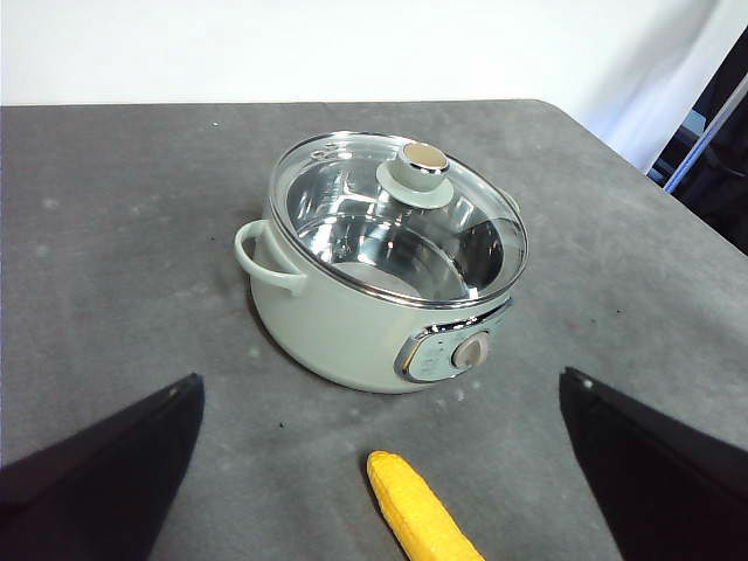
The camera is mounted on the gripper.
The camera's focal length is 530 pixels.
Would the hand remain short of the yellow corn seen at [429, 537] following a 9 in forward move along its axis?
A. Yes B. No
B
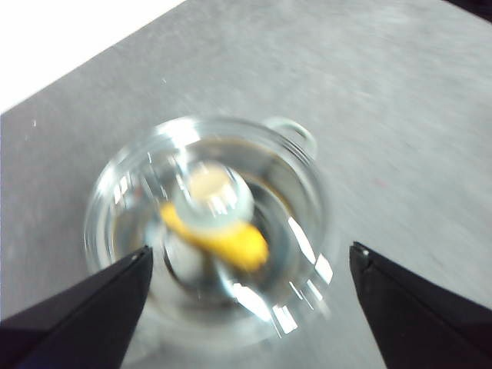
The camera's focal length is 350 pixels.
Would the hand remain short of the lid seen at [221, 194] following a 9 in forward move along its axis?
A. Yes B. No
B
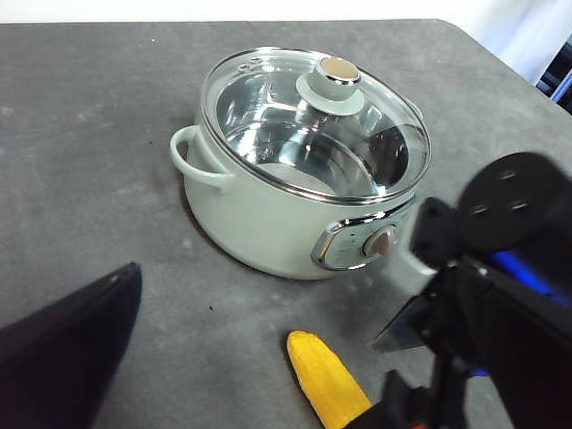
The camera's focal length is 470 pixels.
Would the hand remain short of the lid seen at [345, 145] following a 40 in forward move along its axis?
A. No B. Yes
A
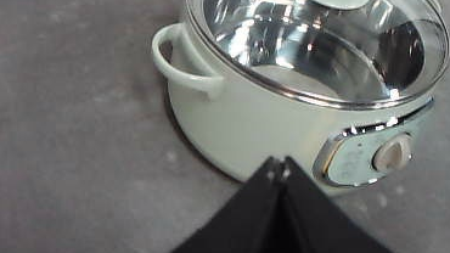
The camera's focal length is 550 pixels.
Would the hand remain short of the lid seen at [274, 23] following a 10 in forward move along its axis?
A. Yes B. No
A
